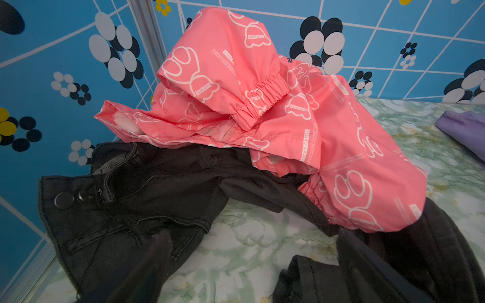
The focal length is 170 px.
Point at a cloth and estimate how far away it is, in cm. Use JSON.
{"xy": [238, 96], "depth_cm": 19.4}
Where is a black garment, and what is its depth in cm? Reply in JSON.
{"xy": [149, 190], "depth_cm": 24.7}
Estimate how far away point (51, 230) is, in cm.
16.4
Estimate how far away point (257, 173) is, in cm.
23.2
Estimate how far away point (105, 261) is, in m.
0.17
